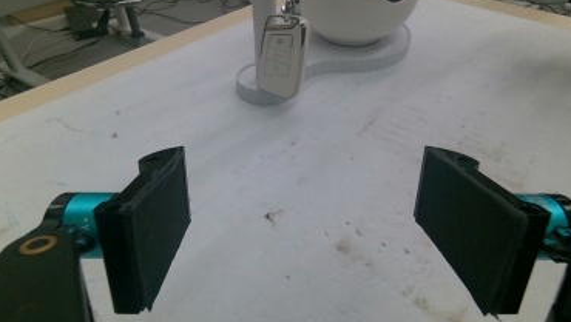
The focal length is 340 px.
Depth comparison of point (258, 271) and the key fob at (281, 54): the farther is the key fob at (281, 54).
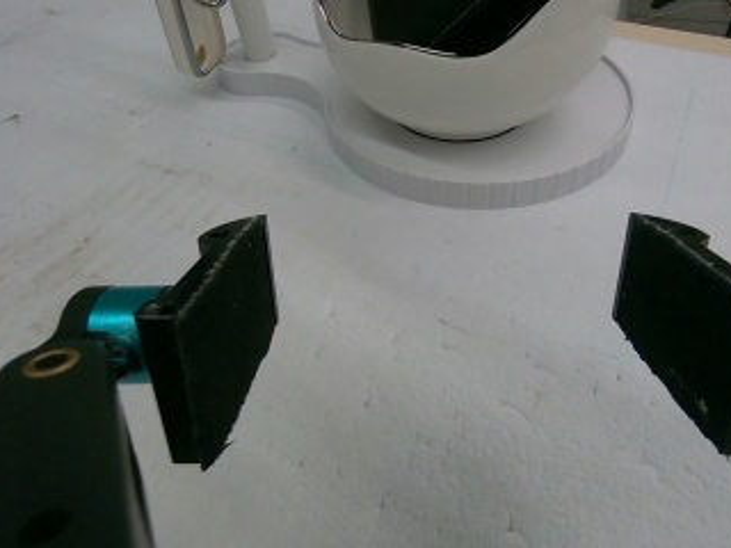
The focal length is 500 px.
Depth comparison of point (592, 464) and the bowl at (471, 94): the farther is the bowl at (471, 94).
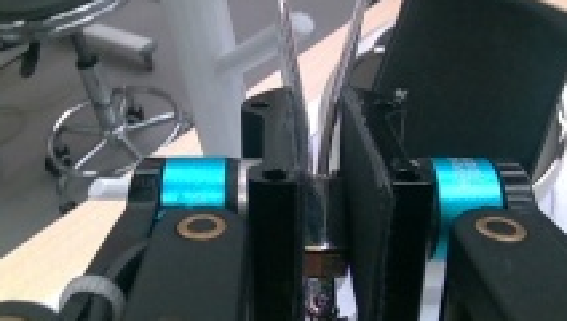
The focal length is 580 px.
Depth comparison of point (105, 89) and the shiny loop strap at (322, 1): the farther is the shiny loop strap at (322, 1).
